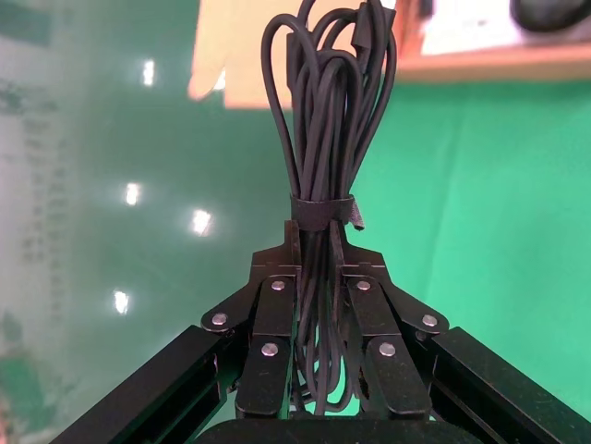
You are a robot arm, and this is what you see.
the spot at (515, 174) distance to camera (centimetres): 30.6
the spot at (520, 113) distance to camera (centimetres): 30.2
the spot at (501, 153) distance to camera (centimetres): 31.1
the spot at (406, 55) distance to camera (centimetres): 34.1
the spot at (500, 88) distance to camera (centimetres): 31.0
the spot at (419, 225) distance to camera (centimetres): 35.6
